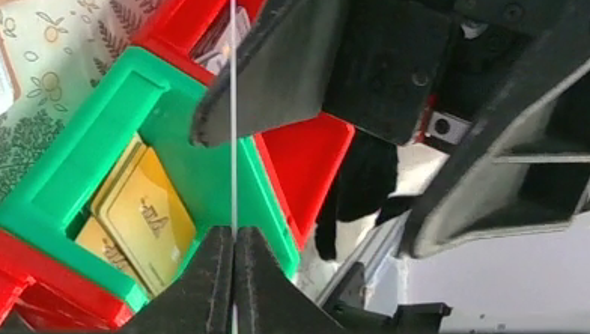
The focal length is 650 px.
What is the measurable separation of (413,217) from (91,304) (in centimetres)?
16.6

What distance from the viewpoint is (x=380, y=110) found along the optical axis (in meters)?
0.242

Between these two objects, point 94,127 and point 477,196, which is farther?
point 94,127

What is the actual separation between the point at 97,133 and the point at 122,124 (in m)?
0.015

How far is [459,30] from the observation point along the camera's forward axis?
228 mm

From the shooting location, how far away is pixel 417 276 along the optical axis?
1.037 meters

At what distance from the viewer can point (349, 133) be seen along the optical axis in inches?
19.84

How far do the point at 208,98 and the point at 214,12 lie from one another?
19.8 centimetres

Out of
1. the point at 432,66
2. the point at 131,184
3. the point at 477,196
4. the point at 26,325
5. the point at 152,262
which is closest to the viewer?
the point at 477,196

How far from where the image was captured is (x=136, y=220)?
37.7 centimetres

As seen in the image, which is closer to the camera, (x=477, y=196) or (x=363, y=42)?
(x=477, y=196)

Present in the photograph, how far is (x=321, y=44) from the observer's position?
0.228 metres

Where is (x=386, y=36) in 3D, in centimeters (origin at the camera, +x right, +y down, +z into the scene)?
(3.2, -4.7, 23.5)

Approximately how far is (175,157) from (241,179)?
0.044 meters

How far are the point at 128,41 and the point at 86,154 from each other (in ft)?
0.335

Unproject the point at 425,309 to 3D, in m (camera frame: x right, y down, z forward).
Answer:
(0.128, 0.141, 0.660)

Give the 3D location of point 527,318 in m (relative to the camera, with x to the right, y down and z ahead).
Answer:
(0.338, 0.221, 0.978)

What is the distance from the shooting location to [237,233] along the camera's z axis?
13.7 centimetres

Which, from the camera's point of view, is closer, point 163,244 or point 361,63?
point 361,63

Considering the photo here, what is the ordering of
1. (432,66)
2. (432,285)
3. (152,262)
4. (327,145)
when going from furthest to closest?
(432,285)
(327,145)
(152,262)
(432,66)

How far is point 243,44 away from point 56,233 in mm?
136

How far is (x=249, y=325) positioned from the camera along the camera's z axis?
0.088m

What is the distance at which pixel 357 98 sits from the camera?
0.246 m
